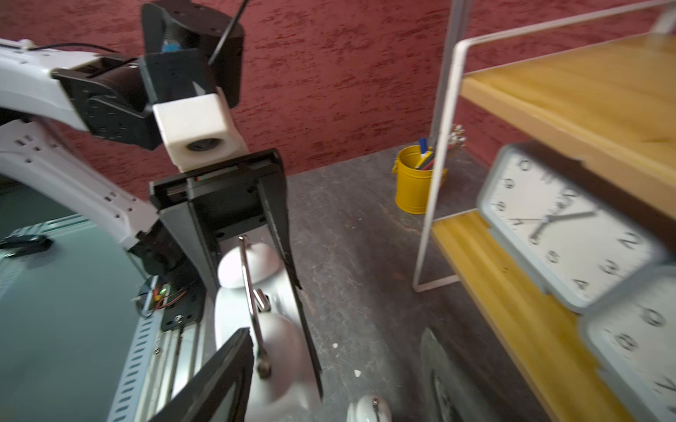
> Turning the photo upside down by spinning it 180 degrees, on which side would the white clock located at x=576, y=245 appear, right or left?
left
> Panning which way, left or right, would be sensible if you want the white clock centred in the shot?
right
